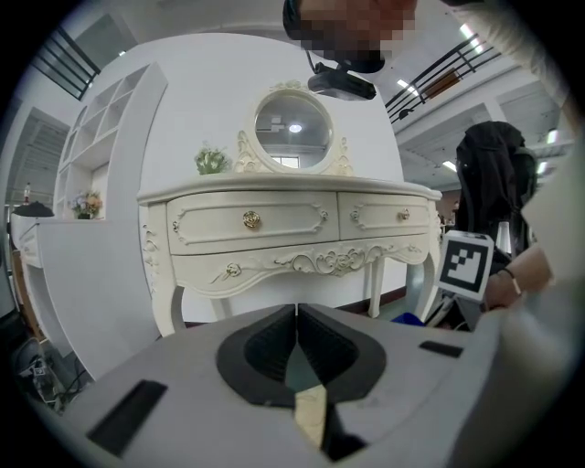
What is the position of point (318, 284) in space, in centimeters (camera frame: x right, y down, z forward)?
(15.0, 30.4, 80.6)

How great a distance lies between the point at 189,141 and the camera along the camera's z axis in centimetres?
58.1

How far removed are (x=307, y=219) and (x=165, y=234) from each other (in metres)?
0.331

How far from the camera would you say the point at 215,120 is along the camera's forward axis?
1.936 ft

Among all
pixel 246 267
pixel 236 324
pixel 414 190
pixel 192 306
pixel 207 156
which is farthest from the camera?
pixel 192 306

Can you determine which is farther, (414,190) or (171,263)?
(414,190)

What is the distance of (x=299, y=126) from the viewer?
2.315 feet

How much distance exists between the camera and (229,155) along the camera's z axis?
0.620 m

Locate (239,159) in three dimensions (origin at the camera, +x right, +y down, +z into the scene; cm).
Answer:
(-27.8, -39.0, 63.0)

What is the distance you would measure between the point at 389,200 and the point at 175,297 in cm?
62.2

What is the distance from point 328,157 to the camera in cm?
71.8

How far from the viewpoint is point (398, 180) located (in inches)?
34.65

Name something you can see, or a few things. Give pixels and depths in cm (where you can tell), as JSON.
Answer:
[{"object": "ornate cream dressing table", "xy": [282, 218], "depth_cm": 29.0}, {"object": "oval mirror", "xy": [292, 129]}]

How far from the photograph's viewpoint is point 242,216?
0.858 feet

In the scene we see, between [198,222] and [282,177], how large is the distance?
191 mm

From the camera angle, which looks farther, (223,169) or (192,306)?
(192,306)

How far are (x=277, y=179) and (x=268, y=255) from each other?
0.159 metres

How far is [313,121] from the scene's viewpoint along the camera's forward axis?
716 millimetres
